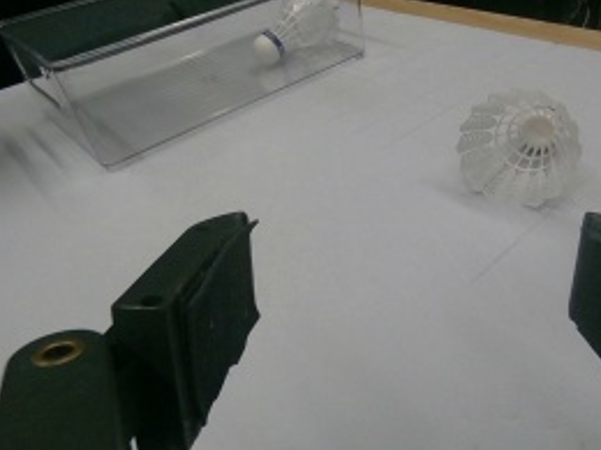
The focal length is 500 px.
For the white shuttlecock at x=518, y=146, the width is six centimetres.
